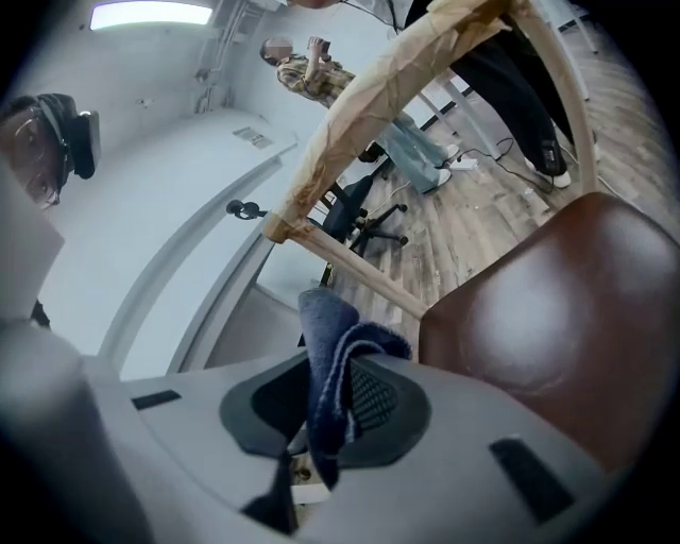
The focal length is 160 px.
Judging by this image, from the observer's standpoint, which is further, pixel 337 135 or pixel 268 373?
pixel 337 135

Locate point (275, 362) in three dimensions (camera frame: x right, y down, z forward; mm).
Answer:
(-31, 49, 76)

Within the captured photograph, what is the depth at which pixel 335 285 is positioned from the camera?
1616 mm

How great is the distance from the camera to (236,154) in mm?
1582

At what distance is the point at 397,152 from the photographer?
35.45 inches

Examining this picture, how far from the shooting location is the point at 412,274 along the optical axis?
83.6 cm

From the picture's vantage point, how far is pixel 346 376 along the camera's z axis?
88 millimetres

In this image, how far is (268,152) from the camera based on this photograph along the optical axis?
189.6 cm

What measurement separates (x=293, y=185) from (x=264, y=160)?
91.68 inches

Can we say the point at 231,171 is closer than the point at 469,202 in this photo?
No

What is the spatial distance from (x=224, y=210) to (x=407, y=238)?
5.507 feet

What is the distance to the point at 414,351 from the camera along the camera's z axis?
1.951 ft

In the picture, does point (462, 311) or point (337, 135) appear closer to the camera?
point (337, 135)

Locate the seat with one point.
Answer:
(551, 309)

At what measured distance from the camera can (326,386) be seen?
8.2cm

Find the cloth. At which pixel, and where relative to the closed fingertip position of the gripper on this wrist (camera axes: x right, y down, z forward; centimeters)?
(327, 361), offset (0.4, -0.2, -2.3)

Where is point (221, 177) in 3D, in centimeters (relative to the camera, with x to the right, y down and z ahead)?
(-119.5, -99.4, 137.0)

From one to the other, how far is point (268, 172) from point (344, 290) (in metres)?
1.852

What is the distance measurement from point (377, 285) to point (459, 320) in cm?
12.5
